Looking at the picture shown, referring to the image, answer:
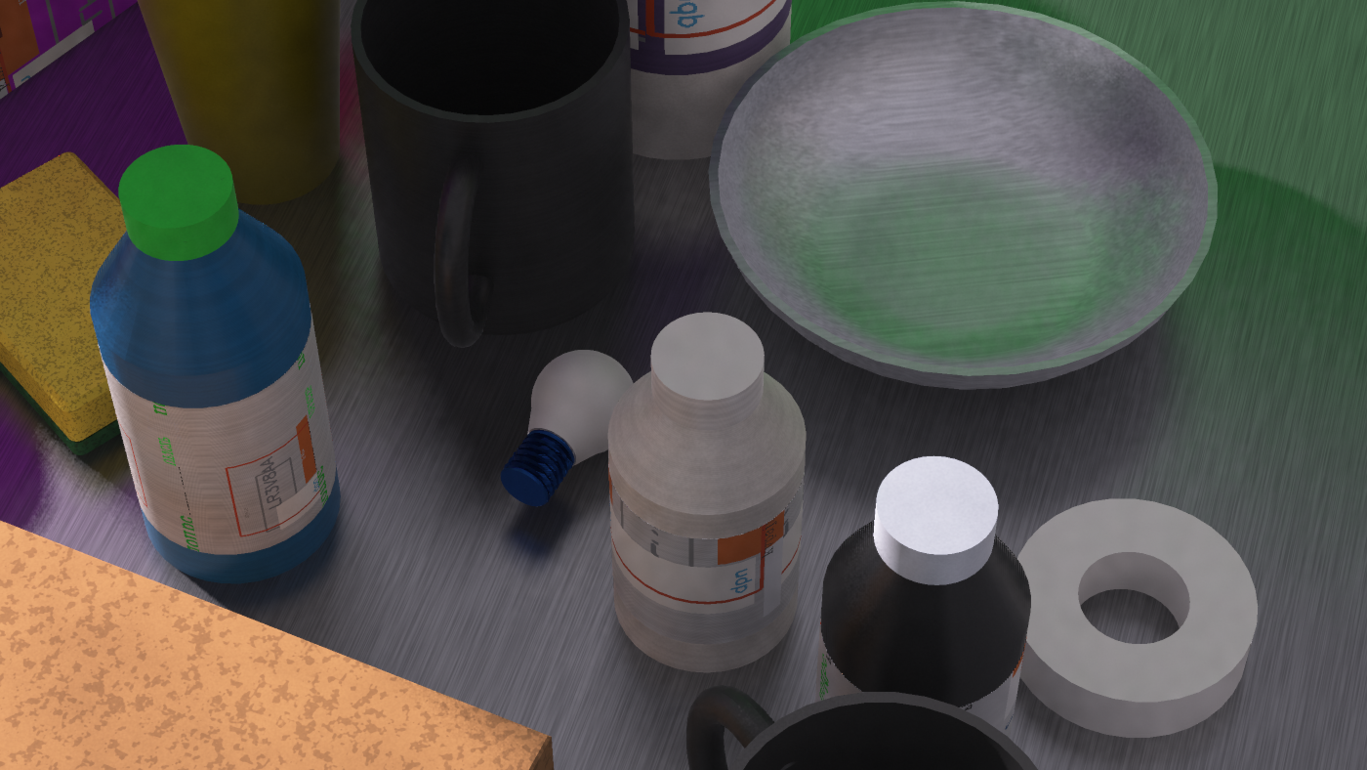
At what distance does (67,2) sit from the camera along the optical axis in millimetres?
957

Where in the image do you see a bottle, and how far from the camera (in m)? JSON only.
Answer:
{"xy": [928, 597], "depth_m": 0.695}

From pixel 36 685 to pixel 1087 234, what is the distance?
1.204 feet

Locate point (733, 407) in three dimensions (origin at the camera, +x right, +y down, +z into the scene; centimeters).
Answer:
(1.3, 0.6, 73.8)

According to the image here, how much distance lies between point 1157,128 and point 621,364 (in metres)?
0.190

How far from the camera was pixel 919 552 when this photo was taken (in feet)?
2.237

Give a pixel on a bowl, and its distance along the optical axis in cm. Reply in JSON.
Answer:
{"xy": [962, 193], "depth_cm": 92.4}

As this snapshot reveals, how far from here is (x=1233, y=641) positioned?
2.612 ft

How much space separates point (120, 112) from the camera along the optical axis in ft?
3.127

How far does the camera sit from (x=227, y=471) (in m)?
0.790

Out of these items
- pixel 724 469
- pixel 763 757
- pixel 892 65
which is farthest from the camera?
pixel 892 65

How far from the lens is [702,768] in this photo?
0.732m

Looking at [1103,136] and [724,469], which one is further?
[1103,136]

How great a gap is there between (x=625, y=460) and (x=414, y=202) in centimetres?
13.8

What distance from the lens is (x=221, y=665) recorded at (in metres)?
0.757

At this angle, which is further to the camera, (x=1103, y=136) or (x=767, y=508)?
(x=1103, y=136)

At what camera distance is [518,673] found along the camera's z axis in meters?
0.812

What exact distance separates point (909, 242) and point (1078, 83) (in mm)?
80

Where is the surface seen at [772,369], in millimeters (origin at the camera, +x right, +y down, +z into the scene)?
(28, -5, 883)
